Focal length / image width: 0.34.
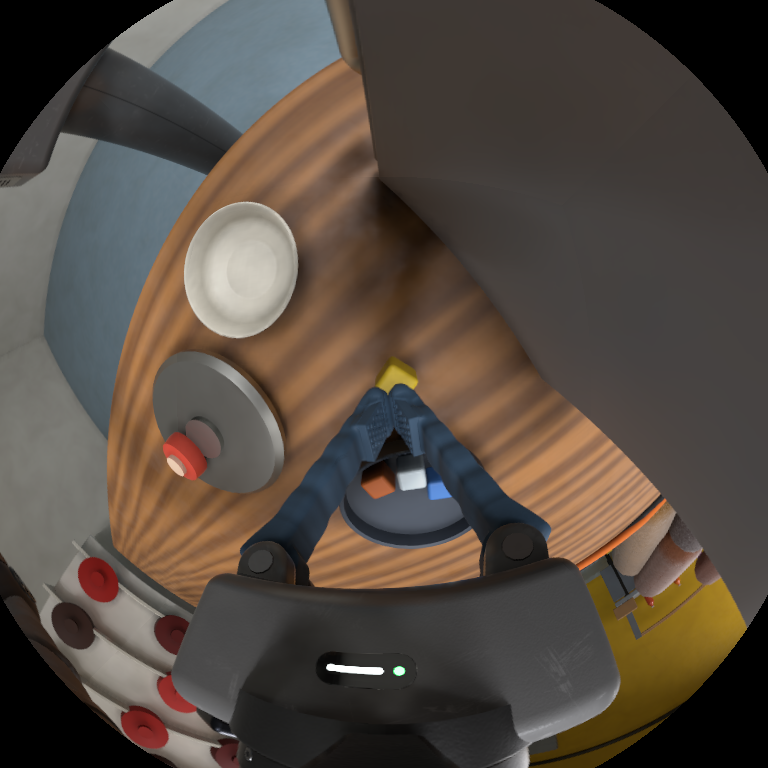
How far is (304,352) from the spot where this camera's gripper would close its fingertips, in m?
0.103

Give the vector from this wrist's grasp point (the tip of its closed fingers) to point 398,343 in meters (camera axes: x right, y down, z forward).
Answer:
(0.008, -0.050, 0.049)

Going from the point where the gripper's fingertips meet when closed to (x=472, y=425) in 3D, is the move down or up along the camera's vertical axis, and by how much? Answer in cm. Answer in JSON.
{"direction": "down", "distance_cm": 2.7}

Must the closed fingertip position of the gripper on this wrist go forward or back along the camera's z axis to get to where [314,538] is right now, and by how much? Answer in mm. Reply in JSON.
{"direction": "back", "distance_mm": 85}

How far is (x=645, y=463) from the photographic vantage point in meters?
0.088

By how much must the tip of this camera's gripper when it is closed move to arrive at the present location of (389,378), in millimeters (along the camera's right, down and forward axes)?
(0, -19, 32)

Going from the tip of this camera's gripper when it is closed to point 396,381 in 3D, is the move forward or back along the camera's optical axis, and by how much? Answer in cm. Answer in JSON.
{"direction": "forward", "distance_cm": 3.3}

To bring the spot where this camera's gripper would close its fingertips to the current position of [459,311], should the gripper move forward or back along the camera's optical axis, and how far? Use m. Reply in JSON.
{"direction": "forward", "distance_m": 0.036}

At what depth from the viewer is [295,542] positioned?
8.0cm

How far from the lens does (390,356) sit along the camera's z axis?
0.754 feet

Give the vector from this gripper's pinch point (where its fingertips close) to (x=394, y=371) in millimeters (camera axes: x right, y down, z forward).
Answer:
(3, -25, 29)

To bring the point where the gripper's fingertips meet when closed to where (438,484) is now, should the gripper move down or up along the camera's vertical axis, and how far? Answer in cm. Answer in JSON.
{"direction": "down", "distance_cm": 8.6}

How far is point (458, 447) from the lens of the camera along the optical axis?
0.107m

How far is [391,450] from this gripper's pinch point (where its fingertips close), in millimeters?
87

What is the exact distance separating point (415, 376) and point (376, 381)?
33mm

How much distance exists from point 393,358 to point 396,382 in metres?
0.023

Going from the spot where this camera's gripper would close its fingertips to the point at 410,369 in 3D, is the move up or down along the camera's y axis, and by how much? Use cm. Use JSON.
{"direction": "up", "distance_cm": 2.7}

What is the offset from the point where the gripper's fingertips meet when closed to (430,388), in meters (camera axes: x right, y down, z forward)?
(0.038, -0.011, 0.065)

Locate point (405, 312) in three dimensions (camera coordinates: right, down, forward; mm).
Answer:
(18, -60, 214)
